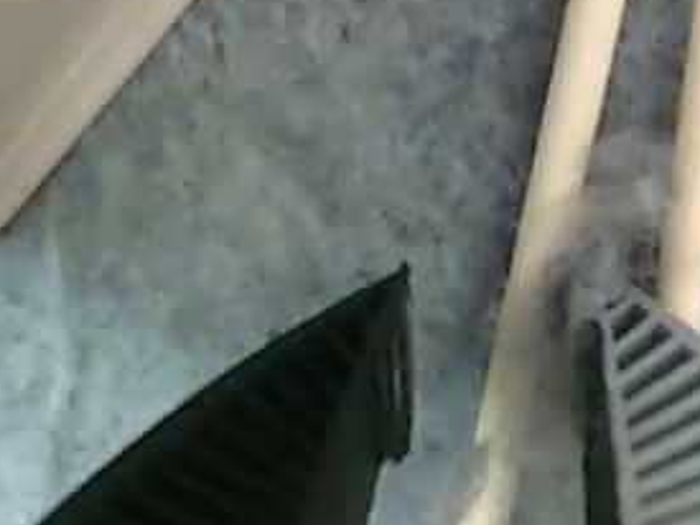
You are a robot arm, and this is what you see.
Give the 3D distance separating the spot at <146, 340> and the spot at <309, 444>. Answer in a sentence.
The segment joining the spot at <146, 340> and the spot at <309, 444> has a length of 0.042 m.
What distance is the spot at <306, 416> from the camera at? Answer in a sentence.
Measured from the camera, the spot at <306, 416> is 0.110 m away.
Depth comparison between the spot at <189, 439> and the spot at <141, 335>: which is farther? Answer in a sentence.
Of the pair the spot at <189, 439> and the spot at <141, 335>, the one farther out is the spot at <141, 335>.
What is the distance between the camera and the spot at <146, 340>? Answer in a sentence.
The distance from the camera to the spot at <146, 340> is 0.143 m.
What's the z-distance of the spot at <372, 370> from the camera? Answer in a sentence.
The spot at <372, 370> sits 0.118 m from the camera.
